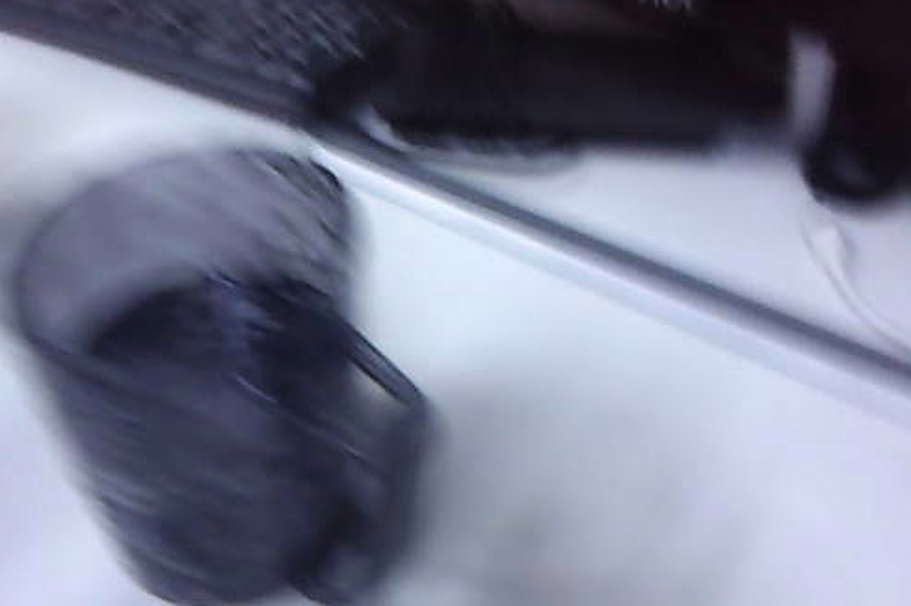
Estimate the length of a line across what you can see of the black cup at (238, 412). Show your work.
Physical size ≈ 11.7 cm
Edge pixels: (143, 164), (310, 596)
Size in the image = √((310 - 143)² + (596 - 164)²) = 463 px
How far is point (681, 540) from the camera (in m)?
0.229
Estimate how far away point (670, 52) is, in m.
0.363
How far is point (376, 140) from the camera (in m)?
0.377
